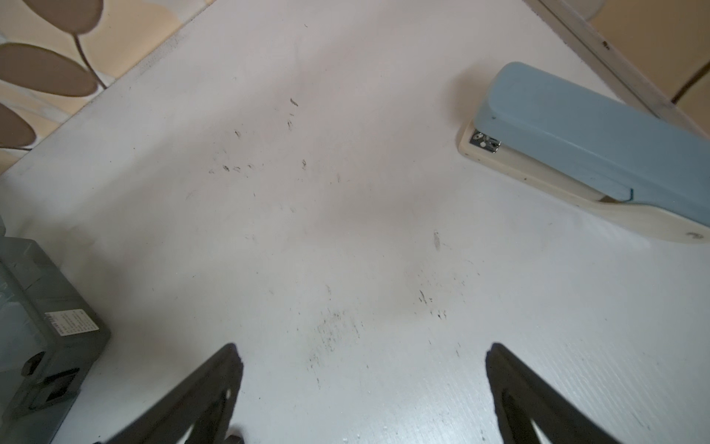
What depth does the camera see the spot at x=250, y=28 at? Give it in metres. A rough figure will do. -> Around 0.30 metres.
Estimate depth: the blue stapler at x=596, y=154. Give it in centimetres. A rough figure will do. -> Around 13 centimetres.
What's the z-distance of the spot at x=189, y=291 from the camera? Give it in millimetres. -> Around 251 millimetres.
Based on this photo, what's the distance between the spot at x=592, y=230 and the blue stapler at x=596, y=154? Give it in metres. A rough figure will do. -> Around 0.07 metres.
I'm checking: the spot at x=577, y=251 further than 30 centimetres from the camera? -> Nope.
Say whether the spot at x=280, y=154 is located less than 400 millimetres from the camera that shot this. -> Yep.
